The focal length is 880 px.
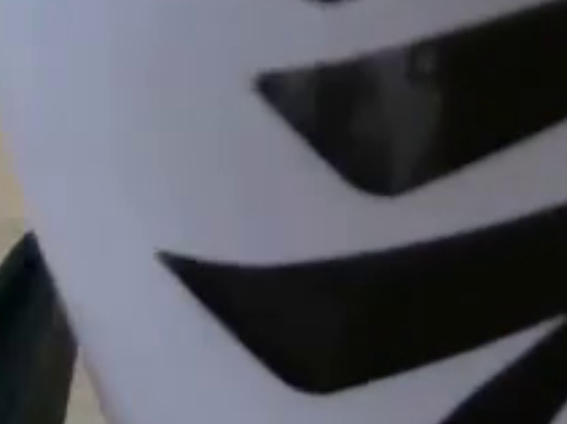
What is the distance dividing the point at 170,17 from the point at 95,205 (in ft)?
0.052

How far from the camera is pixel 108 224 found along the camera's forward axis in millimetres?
60

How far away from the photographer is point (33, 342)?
3.89 inches

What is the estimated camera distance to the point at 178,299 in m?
0.062

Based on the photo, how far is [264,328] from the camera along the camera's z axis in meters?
0.060

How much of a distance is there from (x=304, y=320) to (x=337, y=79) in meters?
0.017

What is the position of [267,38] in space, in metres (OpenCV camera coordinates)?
(-0.001, -0.009, 0.049)

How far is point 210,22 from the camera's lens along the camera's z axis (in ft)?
0.162

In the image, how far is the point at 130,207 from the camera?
5.8 cm

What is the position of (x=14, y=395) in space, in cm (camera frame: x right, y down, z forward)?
(-2.9, 2.0, 9.2)

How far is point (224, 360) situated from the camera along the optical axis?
0.063m

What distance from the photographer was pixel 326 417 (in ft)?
0.204

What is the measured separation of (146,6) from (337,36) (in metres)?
0.011

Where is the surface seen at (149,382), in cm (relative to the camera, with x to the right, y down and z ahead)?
(-1.1, 1.4, 6.9)

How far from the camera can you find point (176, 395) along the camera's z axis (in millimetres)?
68
